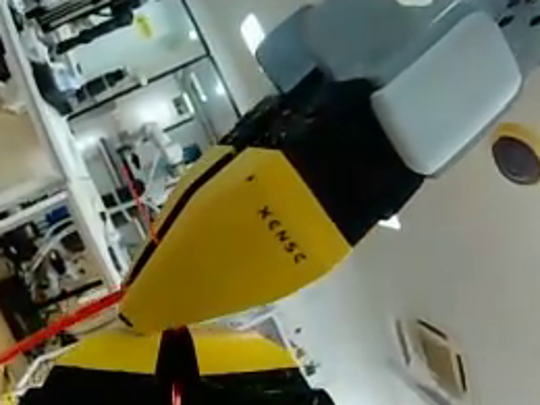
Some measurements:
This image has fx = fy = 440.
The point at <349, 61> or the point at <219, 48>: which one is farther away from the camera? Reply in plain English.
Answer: Between the point at <349, 61> and the point at <219, 48>, the greater distance from the camera belongs to the point at <219, 48>.
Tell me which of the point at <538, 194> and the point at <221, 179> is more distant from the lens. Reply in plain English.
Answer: Of the point at <538, 194> and the point at <221, 179>, the one farther from the camera is the point at <538, 194>.
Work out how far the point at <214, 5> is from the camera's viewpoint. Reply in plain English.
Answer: Relative to the camera, the point at <214, 5> sits at a depth of 5.28 metres.
